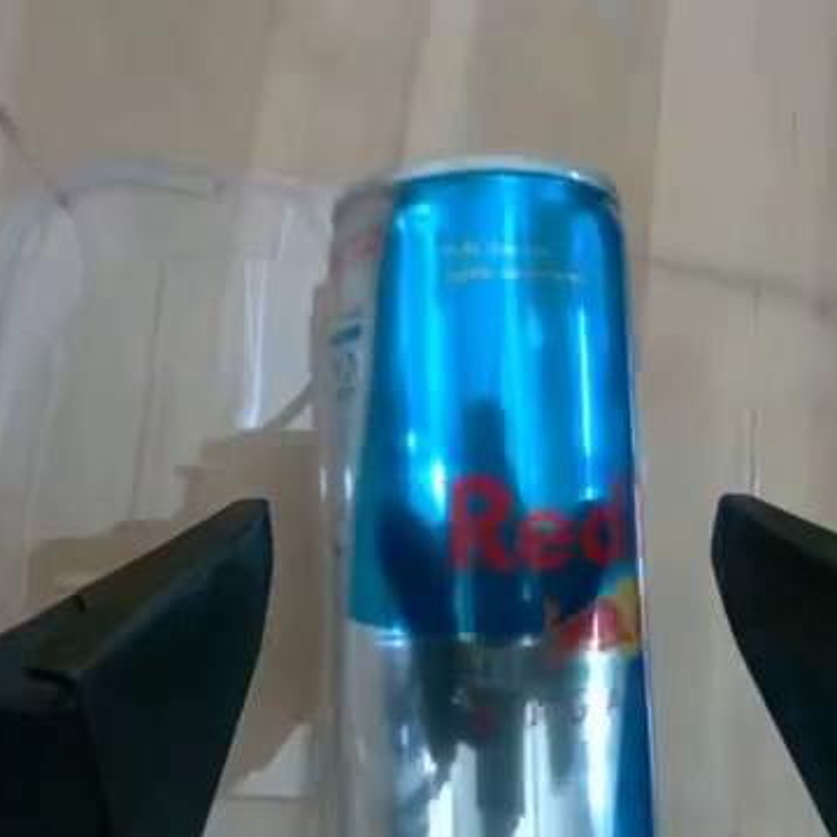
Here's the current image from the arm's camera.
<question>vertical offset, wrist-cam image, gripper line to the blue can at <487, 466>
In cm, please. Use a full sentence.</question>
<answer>Seen from the wrist camera, the blue can at <487, 466> sits off the gripper axis vertically, at 1.5 cm up.</answer>
